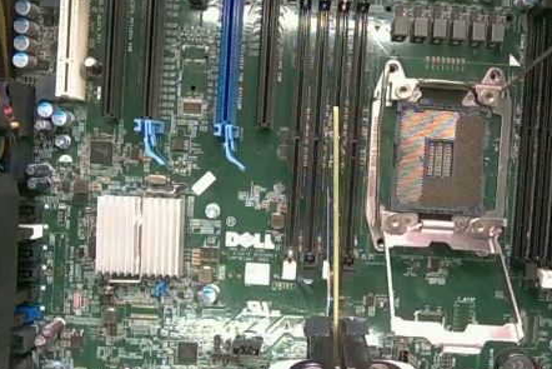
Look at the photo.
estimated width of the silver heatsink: 5 centimetres.
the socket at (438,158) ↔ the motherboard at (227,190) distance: 12 centimetres.
